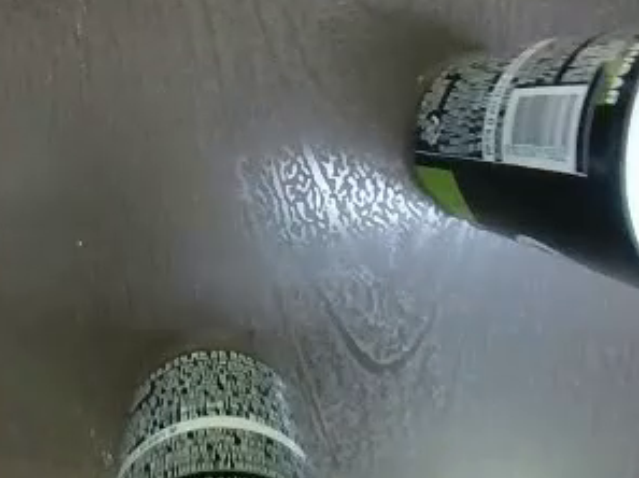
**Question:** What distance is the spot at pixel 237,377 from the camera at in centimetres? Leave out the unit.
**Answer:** 20.7

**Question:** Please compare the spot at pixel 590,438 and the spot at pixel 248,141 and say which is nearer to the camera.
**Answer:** spot at pixel 248,141

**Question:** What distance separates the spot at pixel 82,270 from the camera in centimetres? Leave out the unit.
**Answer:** 22.3

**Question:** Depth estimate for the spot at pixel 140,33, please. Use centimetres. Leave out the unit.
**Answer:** 21.4

